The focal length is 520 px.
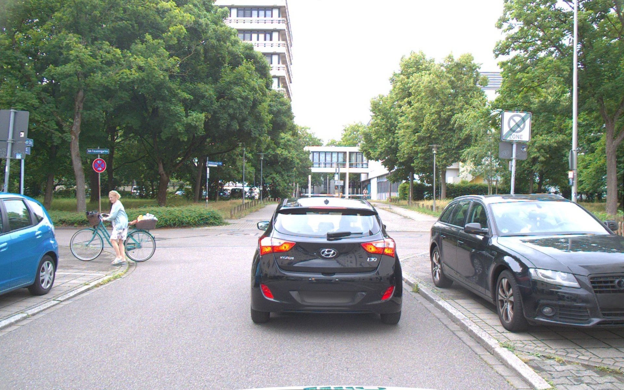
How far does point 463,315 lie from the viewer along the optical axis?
6447 mm

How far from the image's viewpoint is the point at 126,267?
11467 millimetres

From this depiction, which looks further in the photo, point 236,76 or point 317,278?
point 236,76

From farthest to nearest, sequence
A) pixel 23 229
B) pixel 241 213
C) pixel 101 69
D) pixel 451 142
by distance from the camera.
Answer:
pixel 451 142 > pixel 241 213 > pixel 101 69 > pixel 23 229

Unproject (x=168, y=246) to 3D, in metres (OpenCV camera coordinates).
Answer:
(-4.36, 1.53, 15.37)

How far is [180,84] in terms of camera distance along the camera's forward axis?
92.2 feet

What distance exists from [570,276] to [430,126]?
1467 inches

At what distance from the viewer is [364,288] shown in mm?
5559

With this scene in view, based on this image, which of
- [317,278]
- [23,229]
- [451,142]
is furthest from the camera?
[451,142]

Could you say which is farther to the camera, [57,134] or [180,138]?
[180,138]

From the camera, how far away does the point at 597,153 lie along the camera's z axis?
3410 cm

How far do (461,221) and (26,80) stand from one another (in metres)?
25.7

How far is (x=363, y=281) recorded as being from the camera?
5572mm

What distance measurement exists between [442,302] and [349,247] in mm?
2306

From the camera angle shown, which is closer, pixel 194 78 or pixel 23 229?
pixel 23 229

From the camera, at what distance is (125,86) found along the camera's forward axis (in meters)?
25.5

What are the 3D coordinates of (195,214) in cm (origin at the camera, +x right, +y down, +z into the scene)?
(-558, 99, 2407)

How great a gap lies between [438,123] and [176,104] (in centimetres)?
2275

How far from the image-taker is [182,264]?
1186 cm

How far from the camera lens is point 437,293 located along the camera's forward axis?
7854 millimetres

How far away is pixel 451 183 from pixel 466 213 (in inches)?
1911

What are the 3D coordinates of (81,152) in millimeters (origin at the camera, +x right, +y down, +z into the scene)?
(-12419, -1954, 27654)

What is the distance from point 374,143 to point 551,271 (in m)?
45.8
